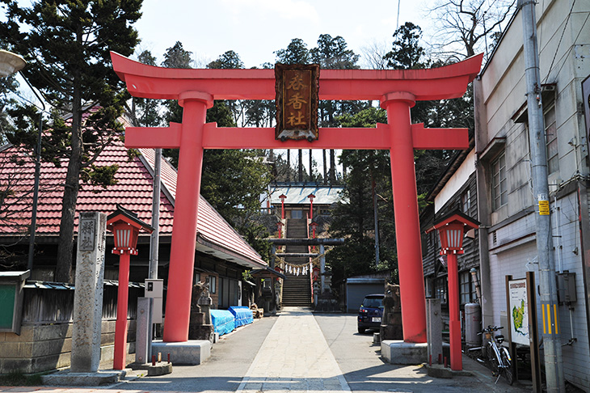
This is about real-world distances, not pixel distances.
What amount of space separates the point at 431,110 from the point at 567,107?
107 ft

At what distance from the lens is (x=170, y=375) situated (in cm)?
967

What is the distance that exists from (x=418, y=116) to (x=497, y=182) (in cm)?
2806

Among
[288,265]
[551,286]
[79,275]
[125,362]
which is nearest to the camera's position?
[551,286]

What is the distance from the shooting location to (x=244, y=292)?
3020cm

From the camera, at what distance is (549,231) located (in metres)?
7.68

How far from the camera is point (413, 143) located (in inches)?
484

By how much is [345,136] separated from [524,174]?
13.6 feet

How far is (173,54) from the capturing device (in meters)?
48.7

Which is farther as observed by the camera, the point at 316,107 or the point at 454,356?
the point at 316,107

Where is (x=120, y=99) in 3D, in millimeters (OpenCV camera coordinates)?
(-4440, -2471, 12453)

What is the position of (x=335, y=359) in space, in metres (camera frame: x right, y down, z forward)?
(1.03, 4.10, 12.34)

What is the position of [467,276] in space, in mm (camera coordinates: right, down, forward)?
(5851, 2727, 16641)

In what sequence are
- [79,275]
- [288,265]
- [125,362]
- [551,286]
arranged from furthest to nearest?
[288,265]
[125,362]
[79,275]
[551,286]

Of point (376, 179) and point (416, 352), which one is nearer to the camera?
point (416, 352)

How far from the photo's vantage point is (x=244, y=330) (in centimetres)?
2119

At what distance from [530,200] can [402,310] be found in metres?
3.87

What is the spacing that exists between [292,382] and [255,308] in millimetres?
23195

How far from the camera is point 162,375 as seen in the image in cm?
966

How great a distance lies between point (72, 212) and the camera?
1179 centimetres

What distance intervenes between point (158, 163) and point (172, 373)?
5419 millimetres

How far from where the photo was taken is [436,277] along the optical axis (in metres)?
22.5

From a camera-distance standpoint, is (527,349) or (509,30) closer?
(527,349)
